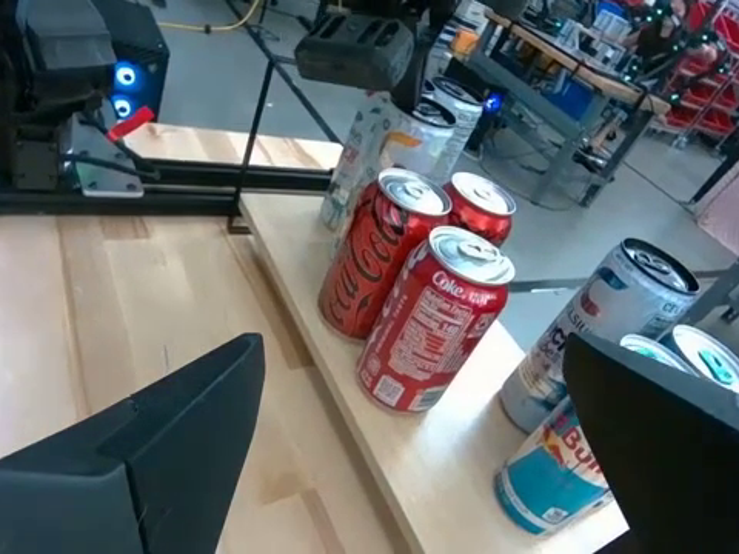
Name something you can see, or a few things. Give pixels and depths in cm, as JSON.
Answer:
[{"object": "shelf", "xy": [428, 460], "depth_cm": 33.0}]

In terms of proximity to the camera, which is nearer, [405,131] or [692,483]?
[692,483]

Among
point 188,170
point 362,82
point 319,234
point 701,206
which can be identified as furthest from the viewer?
point 701,206

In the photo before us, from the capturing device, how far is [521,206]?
3.064 m

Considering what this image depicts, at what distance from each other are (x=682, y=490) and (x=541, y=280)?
2489 mm

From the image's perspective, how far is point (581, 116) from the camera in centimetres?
317.3

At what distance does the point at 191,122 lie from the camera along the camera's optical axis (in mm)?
2361

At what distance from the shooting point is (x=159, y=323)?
392mm

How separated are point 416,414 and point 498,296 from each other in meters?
0.111

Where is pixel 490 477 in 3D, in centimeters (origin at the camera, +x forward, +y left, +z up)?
(33.6, -8.2, -13.5)

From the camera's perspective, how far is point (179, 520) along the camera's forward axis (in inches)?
2.79

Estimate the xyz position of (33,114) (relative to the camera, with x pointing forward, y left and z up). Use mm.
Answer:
(385, 258, 125)

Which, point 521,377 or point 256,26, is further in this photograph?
point 256,26

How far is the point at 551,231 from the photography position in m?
2.934

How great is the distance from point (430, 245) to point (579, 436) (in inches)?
5.27

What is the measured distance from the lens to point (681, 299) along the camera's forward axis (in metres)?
0.296

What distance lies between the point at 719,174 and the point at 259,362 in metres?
4.862

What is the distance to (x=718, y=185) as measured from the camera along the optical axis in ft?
12.897
